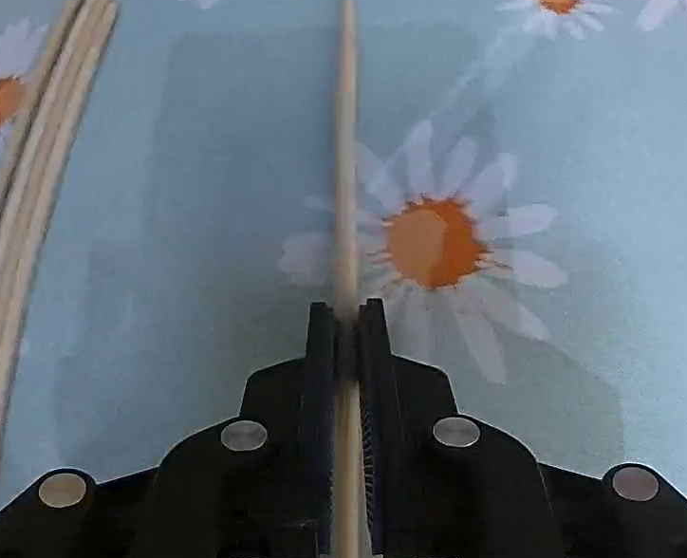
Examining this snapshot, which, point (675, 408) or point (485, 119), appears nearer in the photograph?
point (675, 408)

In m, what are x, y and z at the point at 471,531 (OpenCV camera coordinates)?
(0.016, 0.034, 0.070)

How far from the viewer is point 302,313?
5.38 inches

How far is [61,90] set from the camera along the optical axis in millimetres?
167

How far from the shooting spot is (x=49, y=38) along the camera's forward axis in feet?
0.58

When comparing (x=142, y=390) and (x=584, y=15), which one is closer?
(x=142, y=390)

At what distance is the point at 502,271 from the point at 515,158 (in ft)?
0.10

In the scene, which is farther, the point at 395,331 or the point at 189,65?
the point at 189,65

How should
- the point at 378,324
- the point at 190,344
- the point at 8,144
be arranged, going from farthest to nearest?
the point at 8,144, the point at 190,344, the point at 378,324

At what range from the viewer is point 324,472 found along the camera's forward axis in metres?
0.08

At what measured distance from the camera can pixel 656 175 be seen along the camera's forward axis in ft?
0.45

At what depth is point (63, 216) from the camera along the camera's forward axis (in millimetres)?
152

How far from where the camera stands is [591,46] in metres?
0.15

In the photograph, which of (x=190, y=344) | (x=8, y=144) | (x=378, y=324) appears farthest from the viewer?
(x=8, y=144)

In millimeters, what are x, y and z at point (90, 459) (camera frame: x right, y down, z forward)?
(-61, 46, 130)

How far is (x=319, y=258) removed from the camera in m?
0.14

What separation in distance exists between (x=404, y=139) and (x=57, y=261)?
100 millimetres

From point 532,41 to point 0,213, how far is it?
6.59 inches

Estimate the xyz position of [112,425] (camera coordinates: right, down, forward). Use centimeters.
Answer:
(-5.5, 3.7, 13.2)

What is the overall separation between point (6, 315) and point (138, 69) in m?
0.09

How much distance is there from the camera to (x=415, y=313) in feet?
0.44

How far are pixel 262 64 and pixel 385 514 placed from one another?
131 millimetres

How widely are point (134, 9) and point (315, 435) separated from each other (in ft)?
0.52
